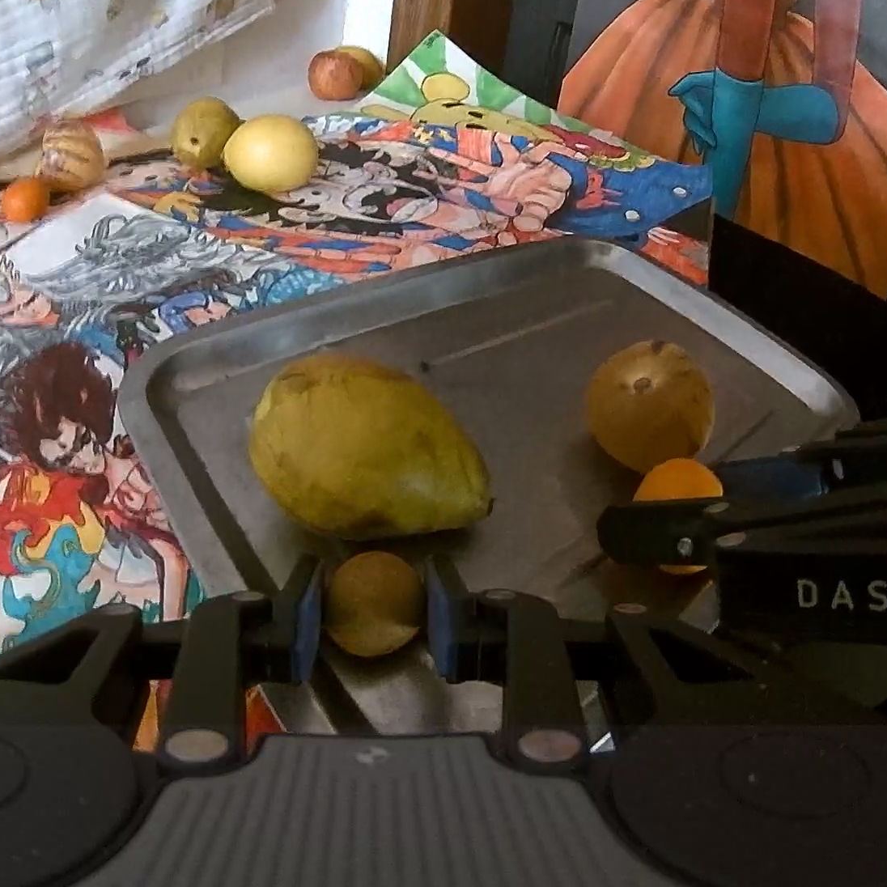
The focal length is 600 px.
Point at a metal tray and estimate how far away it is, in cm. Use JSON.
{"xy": [159, 383], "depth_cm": 22.0}
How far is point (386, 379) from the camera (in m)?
0.164
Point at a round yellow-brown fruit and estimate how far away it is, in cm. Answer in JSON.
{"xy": [648, 403], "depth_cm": 19.1}
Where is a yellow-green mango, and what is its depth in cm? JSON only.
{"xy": [369, 447], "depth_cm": 15.4}
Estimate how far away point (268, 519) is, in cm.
18.8
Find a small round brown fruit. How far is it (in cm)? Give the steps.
Position in the image: (373, 593)
Opposite edges: (374, 550), (374, 659)
Size in pixels = 659 − 550 = 109 px
Actual size ≈ 2.8 cm
Depth = focal length × actual size ÷ size in pixels = 600 × 2.8 ÷ 109 = 15.4 cm
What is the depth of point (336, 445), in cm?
15.3
